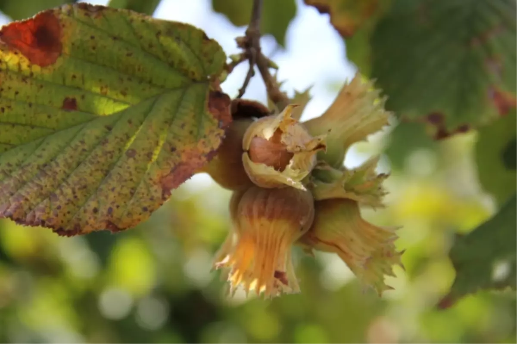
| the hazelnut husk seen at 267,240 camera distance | 24.1 cm. |
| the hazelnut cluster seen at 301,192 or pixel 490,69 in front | The hazelnut cluster seen at 301,192. |
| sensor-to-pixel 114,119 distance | 24.3 cm. |
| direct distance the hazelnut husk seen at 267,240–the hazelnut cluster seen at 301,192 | 1.6 cm. |
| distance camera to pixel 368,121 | 25.2 cm. |
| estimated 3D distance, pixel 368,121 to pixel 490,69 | 8.5 cm. |
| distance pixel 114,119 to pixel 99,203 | 2.5 cm. |
